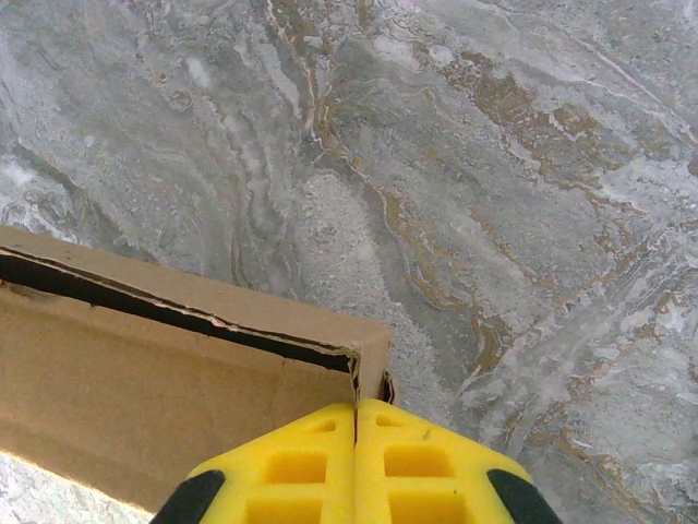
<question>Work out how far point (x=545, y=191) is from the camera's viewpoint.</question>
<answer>Close to 24.5cm.</answer>
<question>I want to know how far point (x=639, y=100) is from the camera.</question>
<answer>That's 23.6cm.</answer>
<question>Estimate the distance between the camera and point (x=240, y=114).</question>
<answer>Roughly 31.5cm from the viewpoint.</answer>
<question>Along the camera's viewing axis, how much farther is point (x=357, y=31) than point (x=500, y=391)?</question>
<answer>Around 5.6cm, I think.</answer>
